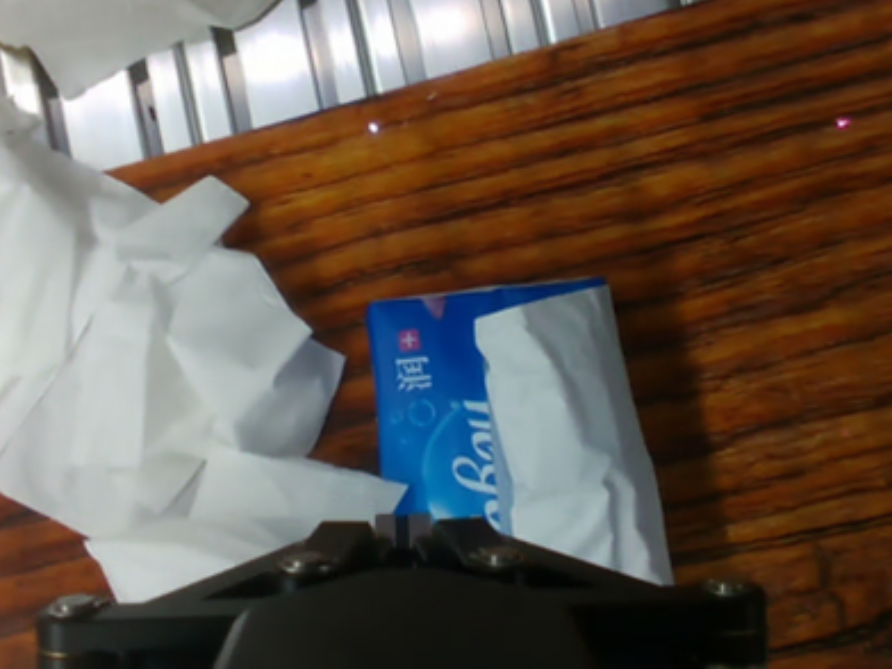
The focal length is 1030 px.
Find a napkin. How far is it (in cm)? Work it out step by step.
Pixel: (563, 410)
Edges: (504, 458), (641, 433)
Apparent span = sqrt((641 - 504)**2 + (458 - 433)**2) = 139 px
Real span ~ 5.1 cm
Depth = focal length * real span / apparent span = 1030 * 5.1 / 139 = 37.8 cm
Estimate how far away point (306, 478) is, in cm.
40.7
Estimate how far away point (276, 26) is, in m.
0.453
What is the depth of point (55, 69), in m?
0.442
